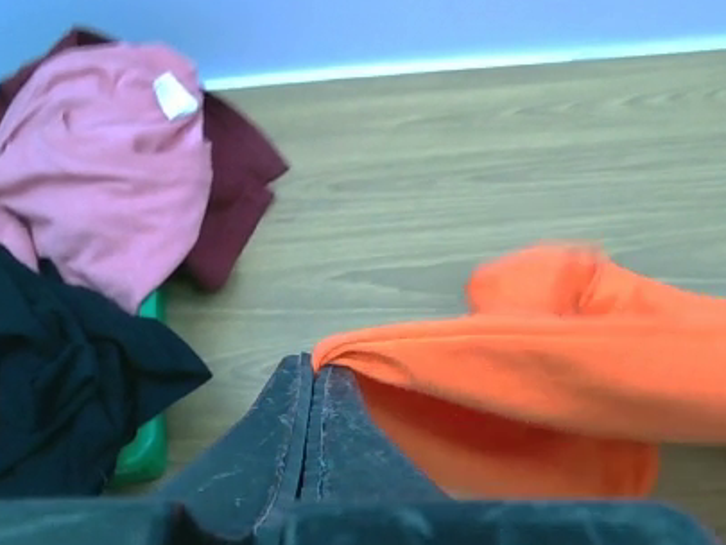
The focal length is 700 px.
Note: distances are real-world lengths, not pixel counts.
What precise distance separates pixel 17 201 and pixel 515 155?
1.253 feet

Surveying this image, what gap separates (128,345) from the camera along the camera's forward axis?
401mm

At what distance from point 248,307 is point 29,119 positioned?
21.9 cm

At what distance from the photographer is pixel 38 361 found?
0.374m

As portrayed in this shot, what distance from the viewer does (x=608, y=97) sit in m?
0.610

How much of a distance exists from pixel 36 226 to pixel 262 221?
0.169m

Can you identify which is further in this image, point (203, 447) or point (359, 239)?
point (359, 239)

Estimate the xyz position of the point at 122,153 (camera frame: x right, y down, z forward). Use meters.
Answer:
(-0.167, -0.082, 0.484)

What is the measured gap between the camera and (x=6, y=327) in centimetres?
36.5

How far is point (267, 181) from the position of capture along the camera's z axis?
1.930ft

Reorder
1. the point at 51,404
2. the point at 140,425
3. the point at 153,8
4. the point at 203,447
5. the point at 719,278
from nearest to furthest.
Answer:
the point at 51,404, the point at 140,425, the point at 203,447, the point at 719,278, the point at 153,8

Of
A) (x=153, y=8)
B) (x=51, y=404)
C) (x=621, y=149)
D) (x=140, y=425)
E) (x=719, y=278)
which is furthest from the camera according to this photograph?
(x=153, y=8)

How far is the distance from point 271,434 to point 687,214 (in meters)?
0.503

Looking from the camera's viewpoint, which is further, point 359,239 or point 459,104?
point 459,104

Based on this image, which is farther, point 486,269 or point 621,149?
point 621,149

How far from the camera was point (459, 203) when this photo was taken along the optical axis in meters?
0.556

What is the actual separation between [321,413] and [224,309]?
424 millimetres

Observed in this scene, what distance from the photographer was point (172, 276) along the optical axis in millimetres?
542

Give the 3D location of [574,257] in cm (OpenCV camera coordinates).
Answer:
(13.9, -1.0, 46.4)

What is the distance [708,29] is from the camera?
0.630 m

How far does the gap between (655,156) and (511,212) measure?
127mm

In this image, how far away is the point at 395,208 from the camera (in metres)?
0.560

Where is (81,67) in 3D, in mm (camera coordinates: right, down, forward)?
(-212, -154, 526)
